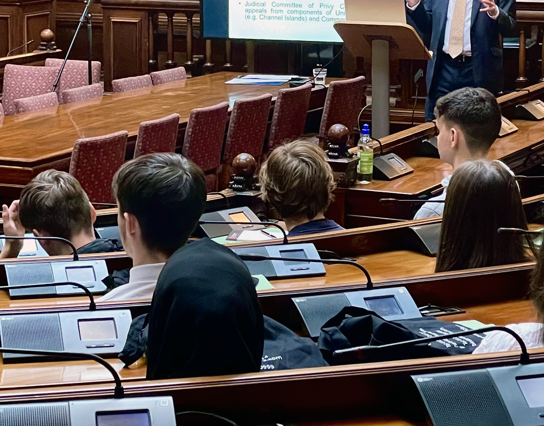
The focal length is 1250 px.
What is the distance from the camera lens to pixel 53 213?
340cm

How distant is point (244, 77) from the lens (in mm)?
7804

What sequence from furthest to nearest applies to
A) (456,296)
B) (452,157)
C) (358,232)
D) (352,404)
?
(452,157)
(358,232)
(456,296)
(352,404)

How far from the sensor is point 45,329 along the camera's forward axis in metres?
2.44

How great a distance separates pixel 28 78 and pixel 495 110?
13.1 ft

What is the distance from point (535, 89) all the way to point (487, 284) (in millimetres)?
3609

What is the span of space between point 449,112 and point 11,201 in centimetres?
224

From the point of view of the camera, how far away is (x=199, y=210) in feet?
8.27

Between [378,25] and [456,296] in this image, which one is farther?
[378,25]

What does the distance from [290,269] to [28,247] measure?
87 centimetres

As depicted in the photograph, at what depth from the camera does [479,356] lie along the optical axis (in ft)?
6.65

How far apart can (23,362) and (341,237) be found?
1.14 m

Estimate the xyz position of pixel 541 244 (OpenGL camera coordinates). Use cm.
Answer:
(47, -6, -219)

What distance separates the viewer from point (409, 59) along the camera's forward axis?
7.65 metres

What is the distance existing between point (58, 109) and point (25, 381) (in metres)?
4.39

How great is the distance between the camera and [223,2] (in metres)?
8.18

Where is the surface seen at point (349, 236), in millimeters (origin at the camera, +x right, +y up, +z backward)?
(207, -63, -3326)

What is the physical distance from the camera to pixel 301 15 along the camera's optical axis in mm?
8006

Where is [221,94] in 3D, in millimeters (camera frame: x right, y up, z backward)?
(-284, 665, -7081)

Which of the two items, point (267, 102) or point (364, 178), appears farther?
point (267, 102)

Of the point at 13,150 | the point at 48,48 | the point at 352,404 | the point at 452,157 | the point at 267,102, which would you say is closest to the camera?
the point at 352,404

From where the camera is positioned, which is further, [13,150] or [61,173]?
[13,150]

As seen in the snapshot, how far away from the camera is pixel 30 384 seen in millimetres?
2220
